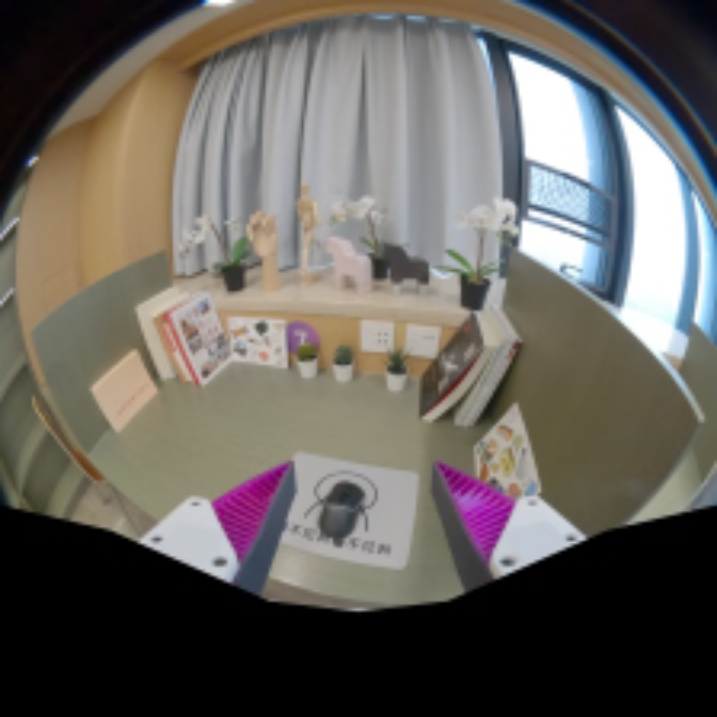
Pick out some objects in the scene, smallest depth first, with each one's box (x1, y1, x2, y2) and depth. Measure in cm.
1. black computer mouse: [317, 480, 365, 544], 38.5 cm
2. white mouse pad: [282, 455, 419, 570], 40.4 cm
3. book: [474, 403, 541, 499], 42.5 cm
4. white orchid plant: [439, 198, 519, 285], 45.6 cm
5. book: [455, 307, 522, 429], 57.0 cm
6. book: [419, 314, 483, 423], 59.1 cm
7. small potted plant: [384, 349, 410, 391], 69.7 cm
8. book: [134, 288, 186, 381], 70.1 cm
9. black animal figurine: [384, 243, 429, 291], 70.8 cm
10. wooden mannequin figure: [246, 211, 282, 291], 71.0 cm
11. book: [163, 291, 230, 387], 71.1 cm
12. white orchid plant: [330, 195, 384, 259], 72.4 cm
13. small potted plant: [333, 346, 352, 384], 73.2 cm
14. pink animal figurine: [326, 237, 371, 294], 73.4 cm
15. small potted plant: [298, 342, 317, 378], 75.7 cm
16. wooden mannequin figure: [298, 182, 320, 282], 76.5 cm
17. white orchid plant: [179, 214, 250, 272], 78.7 cm
18. book: [227, 317, 288, 368], 81.1 cm

